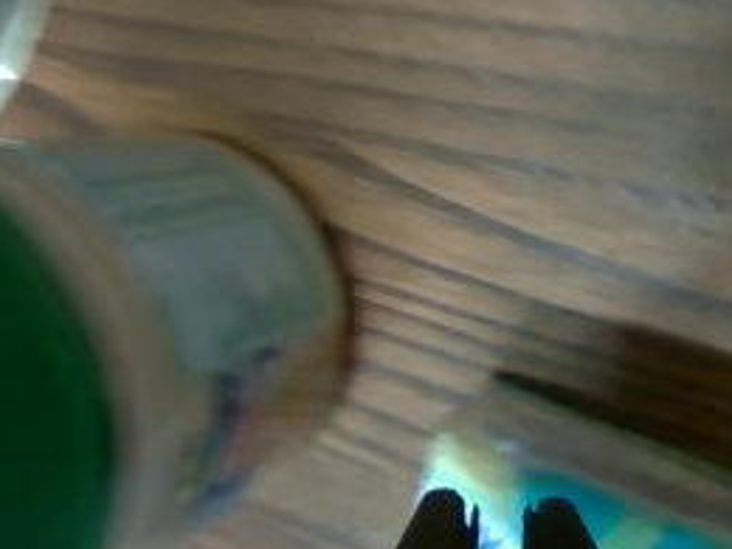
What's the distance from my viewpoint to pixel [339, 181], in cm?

Around 16.4 centimeters.

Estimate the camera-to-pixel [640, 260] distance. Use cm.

Around 14.3 centimeters.

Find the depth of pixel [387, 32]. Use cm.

Around 15.5 centimeters.

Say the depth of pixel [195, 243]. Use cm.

Around 13.6 centimeters.

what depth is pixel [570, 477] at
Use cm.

Around 12.7 centimeters.

